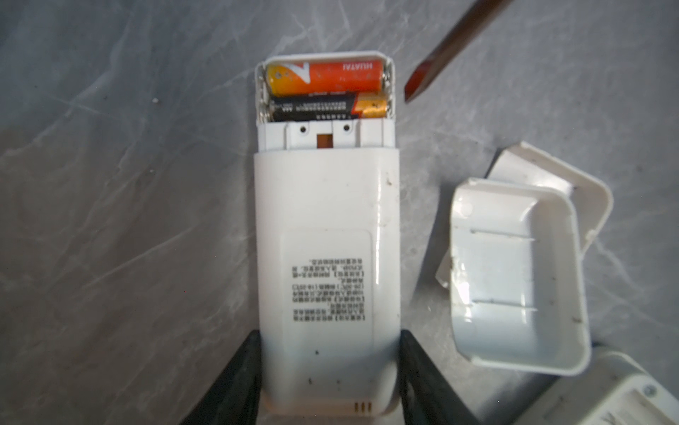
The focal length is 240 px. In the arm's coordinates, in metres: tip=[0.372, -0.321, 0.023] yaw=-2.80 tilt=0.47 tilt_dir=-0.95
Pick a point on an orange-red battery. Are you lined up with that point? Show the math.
Orange-red battery: pixel (357, 75)
Going straight down, the gripper lands at: (329, 346)
Error right in the picture ≈ 0.011 m
Error up in the picture ≈ 0.096 m
Picture right, in the arm's axes = (cos(yaw), sin(yaw)) = (cos(-2.80), sin(-2.80)) = (-0.942, -0.335)
Picture up, in the arm's axes = (-sin(yaw), cos(yaw)) = (0.335, -0.942)
Move = error right × picture right + error up × picture up = 0.011 × (-0.942, -0.335) + 0.096 × (0.335, -0.942) = (0.022, -0.094) m
New position = tip + move = (0.372, -0.321) + (0.022, -0.094) = (0.394, -0.415) m
Length of the move = √(0.022² + (-0.094)²) = 0.097 m
Lined up (within 0.02 m)? 0.097 ≥ 0.02, so no
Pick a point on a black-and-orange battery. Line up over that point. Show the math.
Black-and-orange battery: pixel (347, 105)
Going straight down, the gripper lands at: (329, 346)
Error right in the picture ≈ 0.008 m
Error up in the picture ≈ 0.086 m
Picture right, in the arm's axes = (cos(yaw), sin(yaw)) = (cos(-2.80), sin(-2.80)) = (-0.942, -0.335)
Picture up, in the arm's axes = (-sin(yaw), cos(yaw)) = (0.335, -0.942)
Move = error right × picture right + error up × picture up = 0.008 × (-0.942, -0.335) + 0.086 × (0.335, -0.942) = (0.021, -0.084) m
New position = tip + move = (0.372, -0.321) + (0.021, -0.084) = (0.393, -0.405) m
Length of the move = √(0.021² + (-0.084)²) = 0.087 m
Already lined up (within 0.02 m)? 0.087 ≥ 0.02, so no
